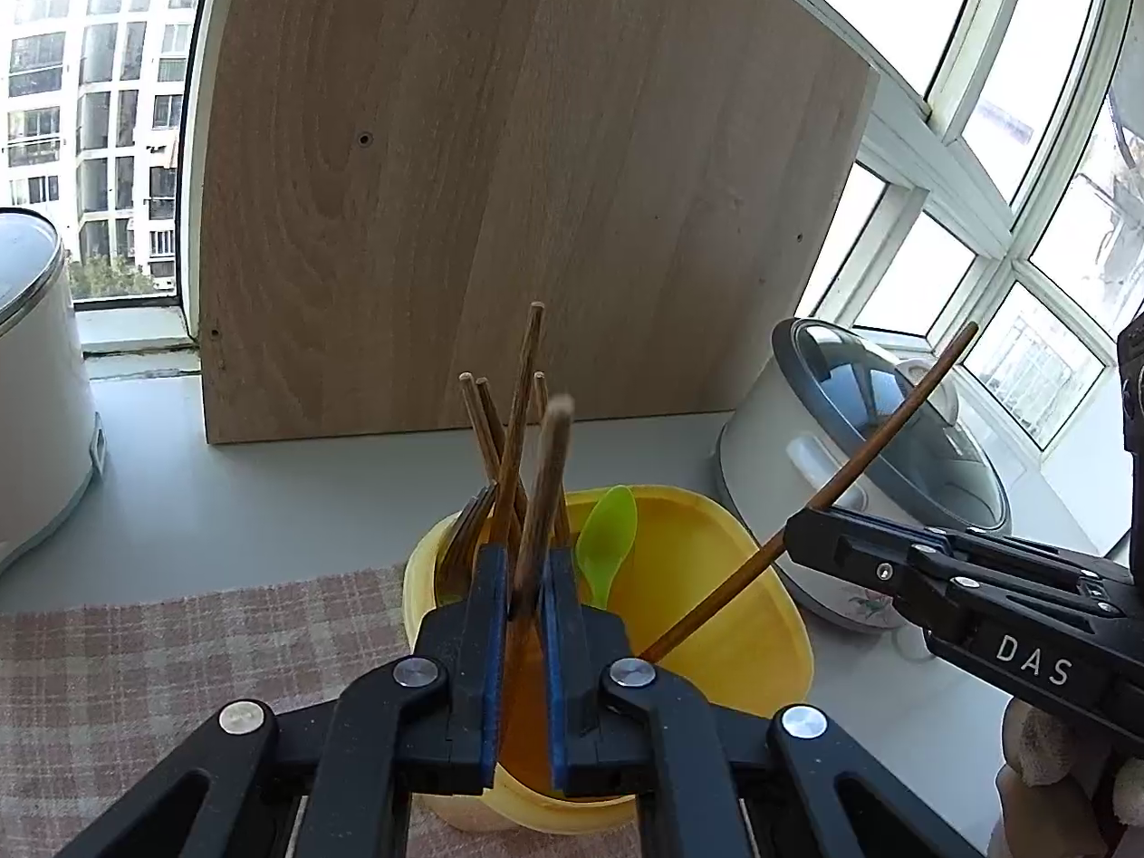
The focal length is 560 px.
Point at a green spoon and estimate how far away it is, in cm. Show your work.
Location: (607, 538)
Edges: (587, 583), (629, 488)
Span in pixels = √((629 − 587)² + (583 − 488)²) = 104 px
Actual span ≈ 4.0 cm
Depth = focal length × actual span / span in pixels = 560 × 4.0 / 104 = 21.5 cm
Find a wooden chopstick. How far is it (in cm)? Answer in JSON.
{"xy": [763, 559], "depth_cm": 17.0}
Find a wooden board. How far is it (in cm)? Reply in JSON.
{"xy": [491, 84], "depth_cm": 28.3}
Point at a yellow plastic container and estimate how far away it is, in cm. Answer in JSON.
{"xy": [747, 657], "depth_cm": 20.8}
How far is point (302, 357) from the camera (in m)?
0.336
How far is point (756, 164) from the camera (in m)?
0.401
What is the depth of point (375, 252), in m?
0.318
